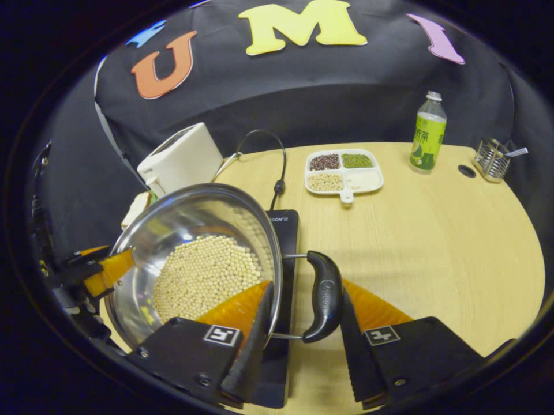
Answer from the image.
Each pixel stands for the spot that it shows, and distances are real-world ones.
A straight line from pixel x=359, y=344 to pixel x=397, y=151 would be 49.4 cm long.
The camera is separated from pixel x=330, y=119 by 48.8 cm.
Pixel x=165, y=114 is farther from the camera than pixel x=397, y=151 by 10.9 cm.
Relative to the camera, pixel x=291, y=183 sits at a depth of 39.0 cm.
From the lens, pixel x=265, y=103 is about 47.5 cm away.
The estimated distance from pixel x=291, y=183 to pixel x=330, y=119 is 29.5 cm.
Along the camera's viewing axis, pixel x=159, y=174 is 31.8 cm out.
